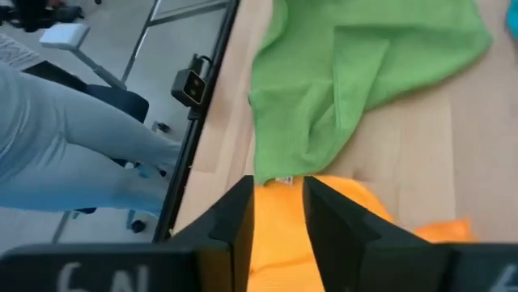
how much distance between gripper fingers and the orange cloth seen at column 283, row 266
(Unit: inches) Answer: approximately 7.0 in
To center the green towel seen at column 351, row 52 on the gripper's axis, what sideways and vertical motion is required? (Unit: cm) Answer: 11.0 cm right; 5.1 cm up
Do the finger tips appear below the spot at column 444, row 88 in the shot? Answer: yes
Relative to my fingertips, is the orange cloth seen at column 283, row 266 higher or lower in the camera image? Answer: lower
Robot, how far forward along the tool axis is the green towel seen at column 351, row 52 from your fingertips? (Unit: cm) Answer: approximately 26.7 cm
